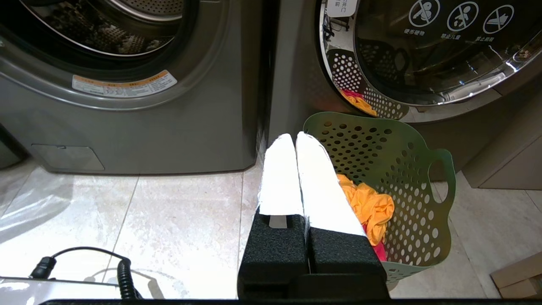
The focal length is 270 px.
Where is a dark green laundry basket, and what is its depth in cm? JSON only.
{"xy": [402, 169], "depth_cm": 70.5}
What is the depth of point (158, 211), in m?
0.81
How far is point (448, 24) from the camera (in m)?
0.51
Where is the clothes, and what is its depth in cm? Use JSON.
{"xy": [370, 207], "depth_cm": 68.1}
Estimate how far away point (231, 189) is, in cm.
87.4
